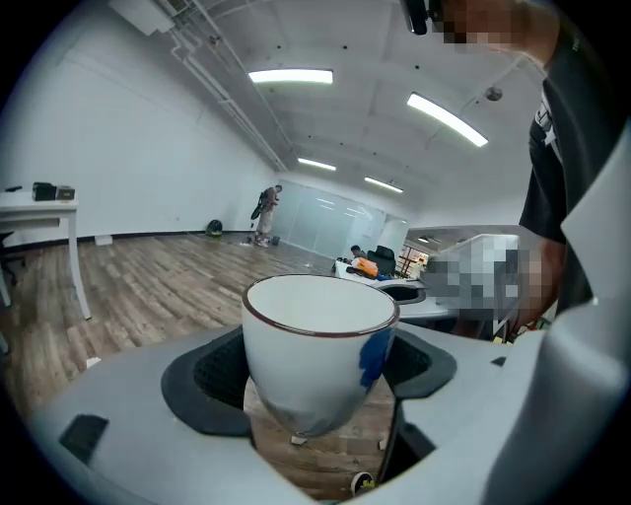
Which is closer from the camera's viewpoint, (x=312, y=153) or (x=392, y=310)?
(x=392, y=310)

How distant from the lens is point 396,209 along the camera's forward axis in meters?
5.070

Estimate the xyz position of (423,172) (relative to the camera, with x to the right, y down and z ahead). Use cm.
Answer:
(320.5, -239.7, 362.0)

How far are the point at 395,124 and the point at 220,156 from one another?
13.208 ft

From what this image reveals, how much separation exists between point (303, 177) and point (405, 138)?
3.624 m

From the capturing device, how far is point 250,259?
8.723 ft

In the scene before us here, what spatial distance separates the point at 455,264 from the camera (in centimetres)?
11.9

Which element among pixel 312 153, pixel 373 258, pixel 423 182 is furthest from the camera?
pixel 312 153

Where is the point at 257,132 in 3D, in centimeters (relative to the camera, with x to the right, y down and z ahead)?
(-142.6, -285.4, 287.2)

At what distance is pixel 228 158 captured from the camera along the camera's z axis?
116.54 inches

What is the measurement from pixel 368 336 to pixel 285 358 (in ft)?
0.119

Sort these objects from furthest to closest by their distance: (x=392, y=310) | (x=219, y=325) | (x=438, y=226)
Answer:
(x=438, y=226) > (x=219, y=325) > (x=392, y=310)

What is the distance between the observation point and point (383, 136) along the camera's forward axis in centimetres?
304.0

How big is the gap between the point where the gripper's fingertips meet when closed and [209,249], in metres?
3.063

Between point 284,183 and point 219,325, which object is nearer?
point 219,325

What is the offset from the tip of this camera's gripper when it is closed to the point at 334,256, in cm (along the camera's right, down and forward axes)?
(63.8, 15.5, 535.1)

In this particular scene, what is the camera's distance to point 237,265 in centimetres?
220.9

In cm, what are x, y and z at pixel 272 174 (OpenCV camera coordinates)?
(-167.7, -290.7, 509.9)

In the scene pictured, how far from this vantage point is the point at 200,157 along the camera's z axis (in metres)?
2.270

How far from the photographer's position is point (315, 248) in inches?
215.23

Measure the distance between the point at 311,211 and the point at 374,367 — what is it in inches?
216.58

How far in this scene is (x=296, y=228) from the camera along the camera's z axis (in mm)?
5434

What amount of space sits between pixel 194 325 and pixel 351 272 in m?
1.215

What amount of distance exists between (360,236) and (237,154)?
15.294ft

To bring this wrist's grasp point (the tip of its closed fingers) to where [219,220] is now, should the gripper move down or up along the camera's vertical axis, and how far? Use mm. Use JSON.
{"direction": "up", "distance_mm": 875}

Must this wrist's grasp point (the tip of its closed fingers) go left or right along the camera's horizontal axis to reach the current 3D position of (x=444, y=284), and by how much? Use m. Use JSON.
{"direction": "right", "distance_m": 0.120}

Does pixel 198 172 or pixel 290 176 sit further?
pixel 290 176
